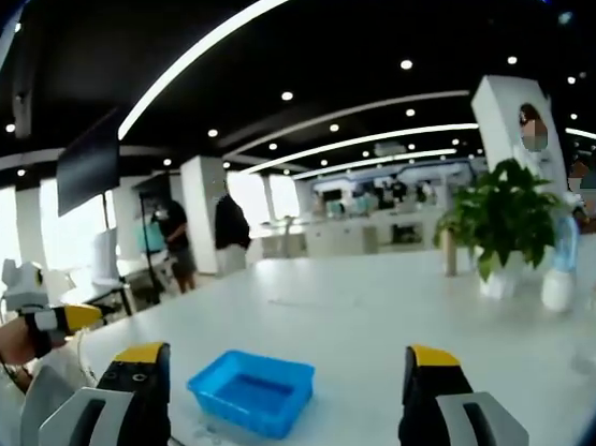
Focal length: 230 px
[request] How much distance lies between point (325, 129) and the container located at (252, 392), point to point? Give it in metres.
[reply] 4.37 m.
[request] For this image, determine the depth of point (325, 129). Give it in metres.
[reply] 4.09 m.
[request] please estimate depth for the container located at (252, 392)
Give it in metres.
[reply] 0.29 m.
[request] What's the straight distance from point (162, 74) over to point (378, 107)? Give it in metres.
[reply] 3.19 m.
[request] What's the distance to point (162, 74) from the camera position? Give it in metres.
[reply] 1.36 m.
